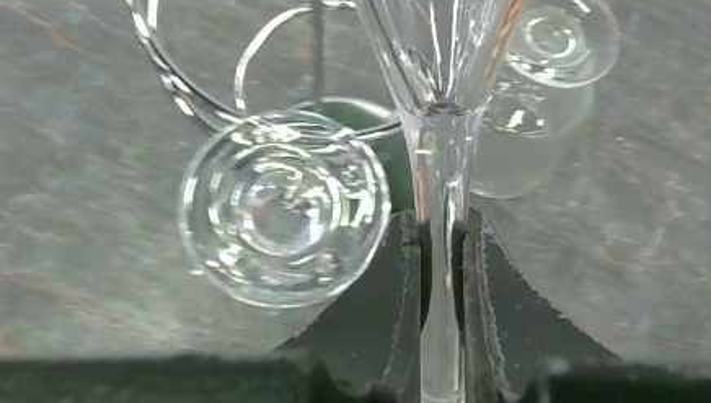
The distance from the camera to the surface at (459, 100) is 0.110 m.
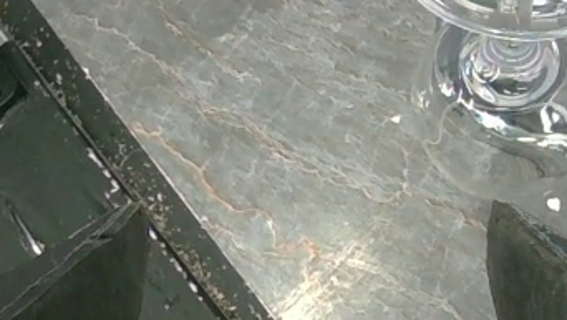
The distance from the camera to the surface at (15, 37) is 0.517 m.
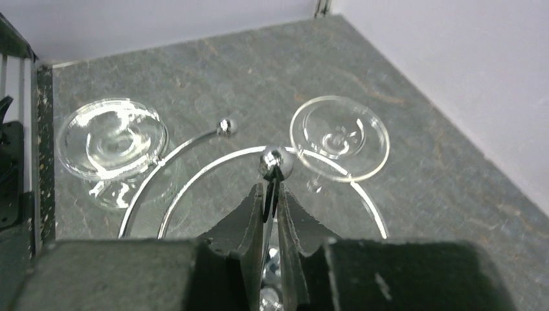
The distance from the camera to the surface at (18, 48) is 0.228 m.
